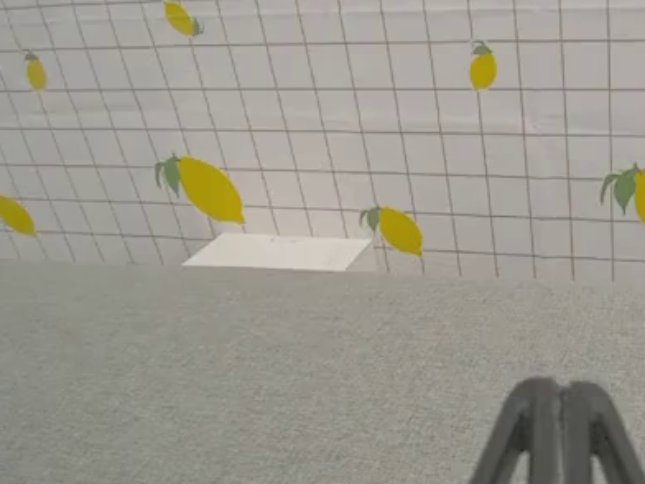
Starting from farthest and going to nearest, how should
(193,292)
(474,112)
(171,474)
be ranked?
(474,112)
(193,292)
(171,474)

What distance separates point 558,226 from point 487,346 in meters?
0.532

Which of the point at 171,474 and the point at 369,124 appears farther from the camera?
the point at 369,124

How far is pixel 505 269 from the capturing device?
0.895 metres

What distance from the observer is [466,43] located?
816 mm

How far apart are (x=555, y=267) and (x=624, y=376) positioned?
57.4 cm

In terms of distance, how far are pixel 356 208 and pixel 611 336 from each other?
0.628m

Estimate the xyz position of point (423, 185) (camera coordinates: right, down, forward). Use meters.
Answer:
(0.111, -0.064, 0.910)

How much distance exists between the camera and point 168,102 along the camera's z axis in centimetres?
101.6

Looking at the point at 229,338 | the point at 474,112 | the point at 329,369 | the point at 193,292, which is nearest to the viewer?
the point at 329,369

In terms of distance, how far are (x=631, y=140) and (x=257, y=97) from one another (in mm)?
413

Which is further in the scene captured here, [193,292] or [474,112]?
[474,112]

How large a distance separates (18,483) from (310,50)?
0.644m

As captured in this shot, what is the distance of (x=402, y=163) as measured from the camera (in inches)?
35.78

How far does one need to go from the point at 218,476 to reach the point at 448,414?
0.290 ft

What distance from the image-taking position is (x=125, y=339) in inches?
16.61

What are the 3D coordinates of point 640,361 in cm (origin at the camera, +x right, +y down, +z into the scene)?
(13.3, 5.0, 32.5)

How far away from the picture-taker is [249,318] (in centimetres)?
41.8

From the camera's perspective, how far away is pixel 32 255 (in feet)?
4.083

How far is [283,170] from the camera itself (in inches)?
38.76

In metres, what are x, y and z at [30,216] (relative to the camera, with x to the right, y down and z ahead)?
(-0.375, -0.029, 1.201)

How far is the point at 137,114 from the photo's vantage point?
1.043m
